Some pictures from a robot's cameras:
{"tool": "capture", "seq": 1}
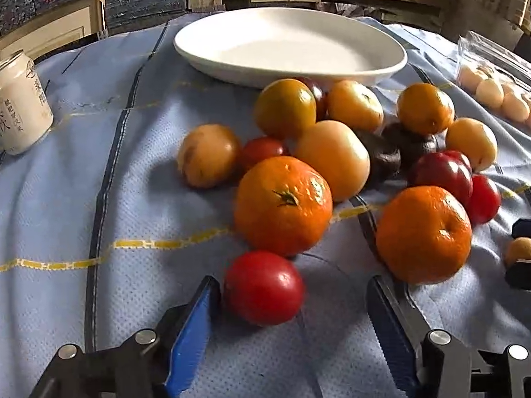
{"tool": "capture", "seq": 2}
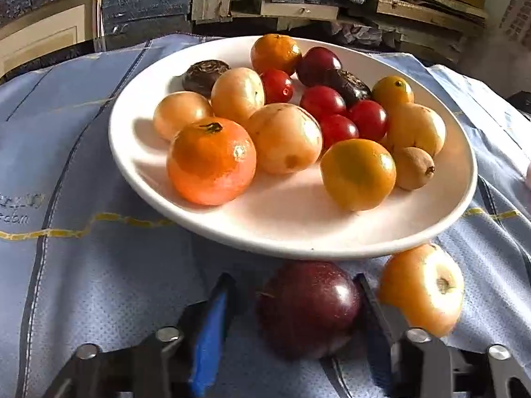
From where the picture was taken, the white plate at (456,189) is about 6 in away.
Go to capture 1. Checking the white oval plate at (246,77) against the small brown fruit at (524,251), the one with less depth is the small brown fruit.
